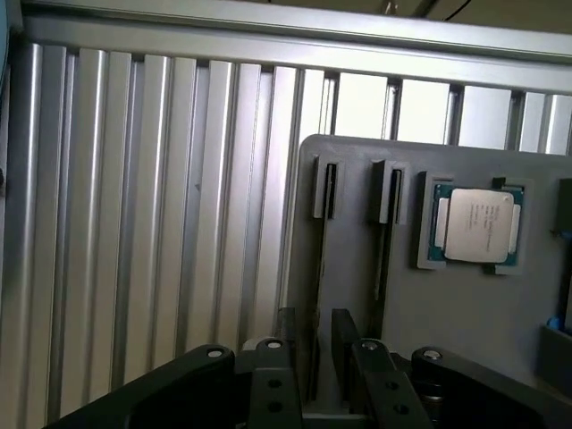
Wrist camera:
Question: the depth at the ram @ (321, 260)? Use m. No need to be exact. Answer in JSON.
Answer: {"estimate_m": 0.21}

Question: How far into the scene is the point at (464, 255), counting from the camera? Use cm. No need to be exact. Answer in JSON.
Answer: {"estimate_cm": 20}

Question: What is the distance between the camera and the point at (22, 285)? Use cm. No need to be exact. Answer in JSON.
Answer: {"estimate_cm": 22}

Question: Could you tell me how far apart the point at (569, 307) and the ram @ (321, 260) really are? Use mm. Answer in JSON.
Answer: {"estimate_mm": 154}

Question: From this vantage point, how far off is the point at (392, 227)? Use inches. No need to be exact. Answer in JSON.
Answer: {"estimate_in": 7}

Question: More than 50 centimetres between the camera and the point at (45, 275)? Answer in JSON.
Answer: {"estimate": false}

